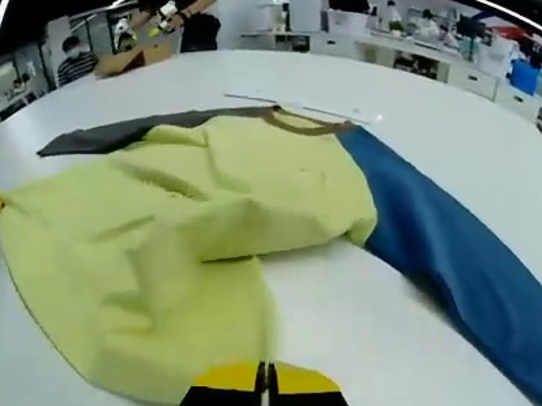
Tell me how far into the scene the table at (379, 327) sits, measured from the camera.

14.1 cm

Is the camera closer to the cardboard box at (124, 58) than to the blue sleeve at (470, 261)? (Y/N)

N

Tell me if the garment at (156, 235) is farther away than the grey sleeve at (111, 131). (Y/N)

N

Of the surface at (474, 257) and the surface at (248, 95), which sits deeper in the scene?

the surface at (248, 95)

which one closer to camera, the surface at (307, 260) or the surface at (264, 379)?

the surface at (264, 379)

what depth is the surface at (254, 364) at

9.2 cm

